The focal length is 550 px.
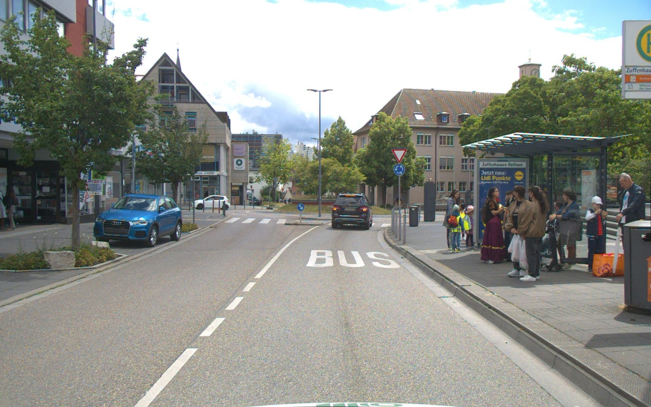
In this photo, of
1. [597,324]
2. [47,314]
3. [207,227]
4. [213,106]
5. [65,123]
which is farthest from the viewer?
[213,106]

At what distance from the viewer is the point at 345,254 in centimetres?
1533

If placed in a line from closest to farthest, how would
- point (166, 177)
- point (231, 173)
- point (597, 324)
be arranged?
point (597, 324) → point (166, 177) → point (231, 173)

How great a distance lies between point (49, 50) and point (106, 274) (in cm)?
500

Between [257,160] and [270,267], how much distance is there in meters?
66.3

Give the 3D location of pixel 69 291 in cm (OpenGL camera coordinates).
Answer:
(-451, -150, -945)

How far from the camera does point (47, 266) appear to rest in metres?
12.0

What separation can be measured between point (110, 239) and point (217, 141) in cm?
4777

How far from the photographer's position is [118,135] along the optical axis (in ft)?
44.6

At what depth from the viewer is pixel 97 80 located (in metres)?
12.4

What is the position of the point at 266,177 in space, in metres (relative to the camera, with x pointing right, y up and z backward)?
(-8.88, 2.96, -75.70)

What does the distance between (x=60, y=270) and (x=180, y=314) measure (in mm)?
6048

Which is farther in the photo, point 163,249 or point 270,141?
point 270,141

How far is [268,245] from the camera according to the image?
719 inches

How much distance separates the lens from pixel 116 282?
34.3ft

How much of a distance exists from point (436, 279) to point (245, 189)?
67.9m

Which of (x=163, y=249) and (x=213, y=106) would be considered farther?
(x=213, y=106)

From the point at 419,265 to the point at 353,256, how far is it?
7.79 feet

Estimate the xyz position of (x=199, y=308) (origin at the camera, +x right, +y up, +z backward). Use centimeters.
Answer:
(-187, -147, -781)

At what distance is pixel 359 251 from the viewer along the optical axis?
16.5 metres

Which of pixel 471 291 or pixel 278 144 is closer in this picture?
pixel 471 291

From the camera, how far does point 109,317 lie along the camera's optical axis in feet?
23.7

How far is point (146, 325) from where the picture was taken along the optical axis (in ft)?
22.3
